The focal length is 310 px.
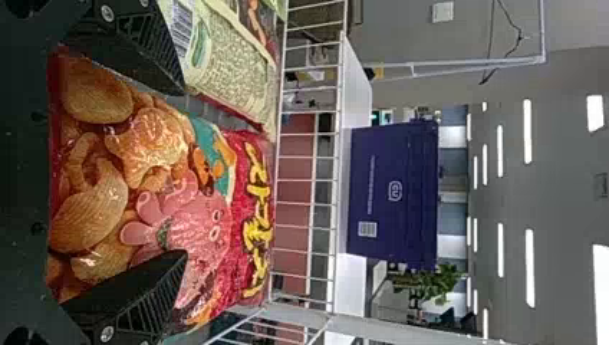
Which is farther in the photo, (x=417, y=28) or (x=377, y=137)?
(x=417, y=28)

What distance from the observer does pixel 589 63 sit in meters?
1.803

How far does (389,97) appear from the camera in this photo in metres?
2.521

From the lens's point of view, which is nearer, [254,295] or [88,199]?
[88,199]

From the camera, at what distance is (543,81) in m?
2.047

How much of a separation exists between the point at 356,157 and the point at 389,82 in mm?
1229

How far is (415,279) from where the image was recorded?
8.049 metres

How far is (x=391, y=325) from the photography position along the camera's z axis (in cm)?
33.6

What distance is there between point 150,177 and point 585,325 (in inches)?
190.13

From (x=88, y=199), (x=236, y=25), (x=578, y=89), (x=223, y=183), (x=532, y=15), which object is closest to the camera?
(x=88, y=199)

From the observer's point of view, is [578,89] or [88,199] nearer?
[88,199]

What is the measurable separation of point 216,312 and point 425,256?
98.7cm

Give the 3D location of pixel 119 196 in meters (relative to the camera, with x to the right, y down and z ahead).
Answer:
(-0.085, 0.011, 0.140)

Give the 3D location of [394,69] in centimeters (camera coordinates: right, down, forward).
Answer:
(57.1, -68.1, 208.9)

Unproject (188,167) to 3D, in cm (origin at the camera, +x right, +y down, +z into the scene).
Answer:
(-6.9, -0.2, 18.0)

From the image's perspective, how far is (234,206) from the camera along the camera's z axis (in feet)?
0.748

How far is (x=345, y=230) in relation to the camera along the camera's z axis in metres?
1.193

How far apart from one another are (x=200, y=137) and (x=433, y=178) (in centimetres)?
103.8

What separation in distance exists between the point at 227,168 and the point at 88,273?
0.347 ft

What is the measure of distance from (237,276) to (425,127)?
104.3cm

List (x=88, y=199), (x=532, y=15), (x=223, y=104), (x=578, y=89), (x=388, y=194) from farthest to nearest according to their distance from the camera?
(x=578, y=89)
(x=532, y=15)
(x=388, y=194)
(x=223, y=104)
(x=88, y=199)

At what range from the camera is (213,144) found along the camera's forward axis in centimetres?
20.8

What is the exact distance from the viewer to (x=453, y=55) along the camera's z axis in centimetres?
194.5
